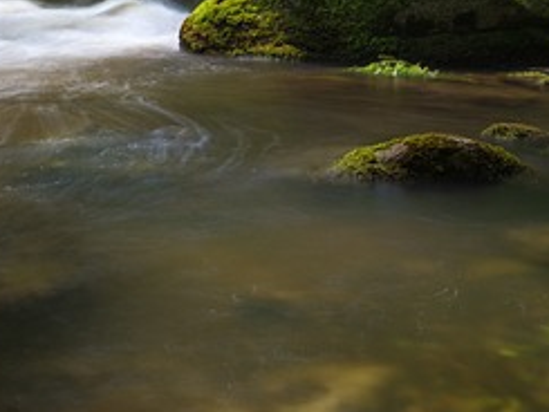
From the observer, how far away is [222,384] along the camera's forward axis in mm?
3158

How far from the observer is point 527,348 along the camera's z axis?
11.7 ft

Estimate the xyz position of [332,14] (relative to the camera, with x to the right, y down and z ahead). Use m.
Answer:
(0.68, -2.33, 10.78)

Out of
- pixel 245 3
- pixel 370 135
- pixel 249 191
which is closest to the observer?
pixel 249 191

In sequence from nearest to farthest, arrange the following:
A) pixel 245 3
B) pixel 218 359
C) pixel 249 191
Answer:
pixel 218 359
pixel 249 191
pixel 245 3

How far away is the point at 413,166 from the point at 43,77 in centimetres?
549

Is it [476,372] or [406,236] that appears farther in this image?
[406,236]

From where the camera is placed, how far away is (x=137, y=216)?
5.10 m

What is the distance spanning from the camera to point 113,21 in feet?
43.4

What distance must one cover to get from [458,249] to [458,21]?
22.0ft

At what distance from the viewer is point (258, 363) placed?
10.9ft

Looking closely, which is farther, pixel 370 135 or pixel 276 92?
pixel 276 92

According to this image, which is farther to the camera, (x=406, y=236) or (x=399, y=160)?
(x=399, y=160)

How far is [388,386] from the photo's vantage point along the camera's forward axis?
3.22 metres

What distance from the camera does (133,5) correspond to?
45.2 ft

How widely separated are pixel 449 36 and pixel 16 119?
220 inches

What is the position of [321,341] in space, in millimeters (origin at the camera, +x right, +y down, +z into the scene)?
(173, 533, 3533)

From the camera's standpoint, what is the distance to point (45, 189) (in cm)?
552

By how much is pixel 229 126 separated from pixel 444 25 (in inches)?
169

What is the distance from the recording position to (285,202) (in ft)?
17.9

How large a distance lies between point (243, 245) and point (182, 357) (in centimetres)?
136

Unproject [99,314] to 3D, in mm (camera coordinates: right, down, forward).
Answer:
(-752, 471, 3689)

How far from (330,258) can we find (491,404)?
1450 millimetres
